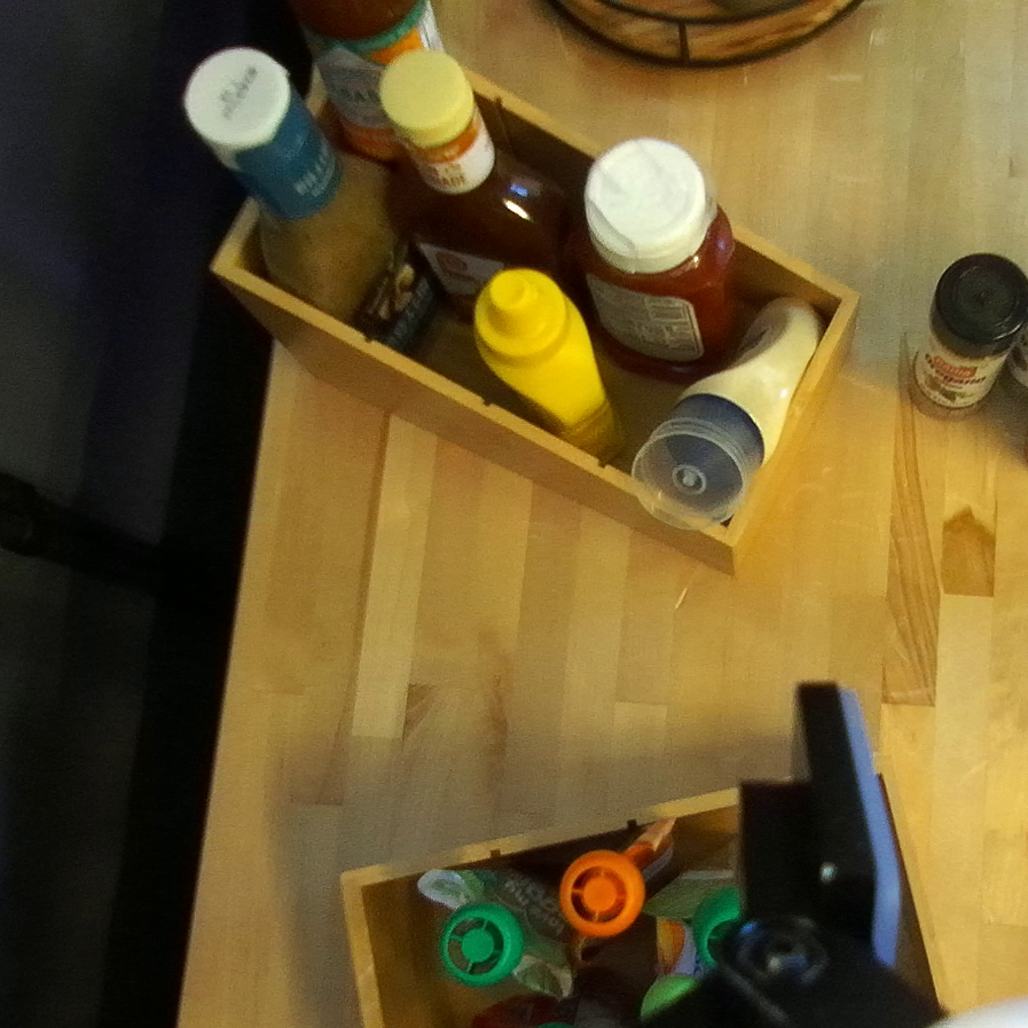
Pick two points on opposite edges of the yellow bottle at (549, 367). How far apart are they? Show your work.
Real size: about 4.1 cm
Endpoints: (519, 393), (588, 335)
Size in the image = sqrt((588 - 519)^2 + (393 - 335)^2) = 90 px
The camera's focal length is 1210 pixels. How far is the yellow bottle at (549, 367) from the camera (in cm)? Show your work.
Distance from the camera = focal length * real size / size in the image = 1210 * 4.1 / 90 = 55.1 cm
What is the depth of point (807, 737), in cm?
13.3
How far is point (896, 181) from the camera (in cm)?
68.1
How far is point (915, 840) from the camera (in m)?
0.621
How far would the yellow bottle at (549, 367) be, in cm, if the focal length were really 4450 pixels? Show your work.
Distance from the camera = focal length * real size / size in the image = 4450 * 4.1 / 90 = 202.7 cm
